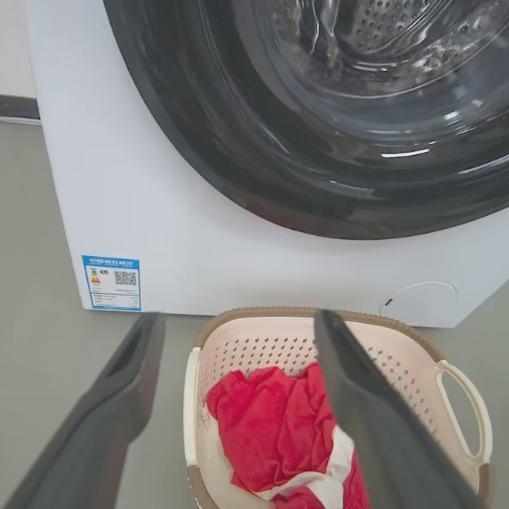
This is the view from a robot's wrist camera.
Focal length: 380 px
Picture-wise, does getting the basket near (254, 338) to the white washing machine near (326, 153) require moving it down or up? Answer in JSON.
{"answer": "up"}
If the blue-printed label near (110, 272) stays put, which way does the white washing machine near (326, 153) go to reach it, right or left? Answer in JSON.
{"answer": "left"}
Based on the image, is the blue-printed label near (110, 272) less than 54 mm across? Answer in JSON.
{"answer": false}
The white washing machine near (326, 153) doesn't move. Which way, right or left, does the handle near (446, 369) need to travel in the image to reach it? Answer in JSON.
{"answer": "left"}
